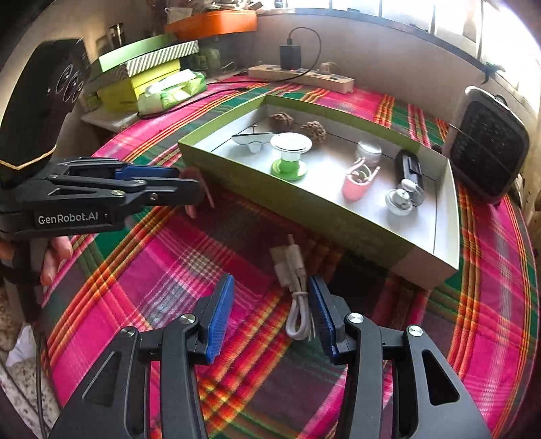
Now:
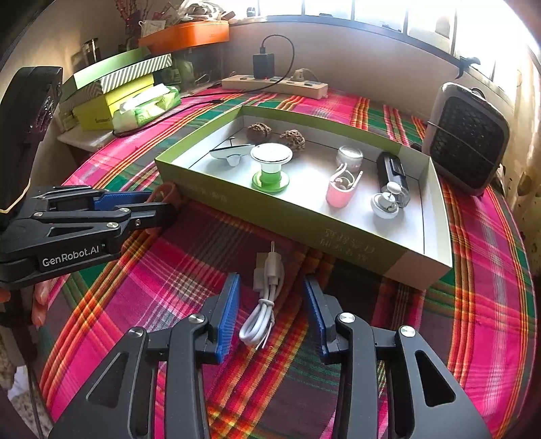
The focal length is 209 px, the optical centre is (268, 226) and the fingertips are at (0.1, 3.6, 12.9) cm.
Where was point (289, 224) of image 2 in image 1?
[303, 211]
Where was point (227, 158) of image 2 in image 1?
[248, 144]
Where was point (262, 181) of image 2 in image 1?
[280, 168]
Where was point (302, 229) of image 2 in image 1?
[315, 217]
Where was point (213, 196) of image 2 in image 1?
[232, 179]
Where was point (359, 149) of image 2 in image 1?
[379, 145]
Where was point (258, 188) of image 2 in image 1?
[277, 175]
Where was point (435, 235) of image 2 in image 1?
[446, 237]
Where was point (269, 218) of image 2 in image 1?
[285, 204]
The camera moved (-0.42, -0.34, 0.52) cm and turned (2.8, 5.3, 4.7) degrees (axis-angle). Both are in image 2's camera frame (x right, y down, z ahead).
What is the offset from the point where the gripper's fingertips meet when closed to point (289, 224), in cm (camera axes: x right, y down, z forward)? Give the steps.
In image 1: (303, 211)
Lens distortion: small
Without the rotation = (303, 211) rotated by (-2.8, -5.3, -4.7) degrees = (282, 219)
Shift in x = 282 - 289 = -7 px, too small to triangulate
Depth by eye: about 13.2 cm
Right of the camera = (x - centre x) * depth / focal length = (289 - 268) * 13.2 / 209 = 1.3 cm
Down from the camera = (y - centre y) * depth / focal length = (224 - 226) * 13.2 / 209 = -0.1 cm
From the fingertips = (right, down, depth) - fingertips = (1.3, -0.1, 13.2) - (0.1, 3.6, 12.9) = (1.2, -3.7, 0.3) cm
Between the fingers? no
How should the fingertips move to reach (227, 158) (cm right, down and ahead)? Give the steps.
In image 1: (248, 144)
Lens distortion: small
Without the rotation = (248, 144) rotated by (-2.8, -5.3, -4.7) degrees = (223, 157)
Shift in x = 223 - 227 = -4 px, too small to triangulate
Depth by eye: about 19.4 cm
Right of the camera: about -4.1 cm
Down from the camera: about -6.7 cm
From the fingertips = (right, down, depth) - fingertips = (-4.1, -6.7, 19.4) - (0.1, 3.6, 12.9) = (-4.2, -10.3, 6.5) cm
Between the fingers? no
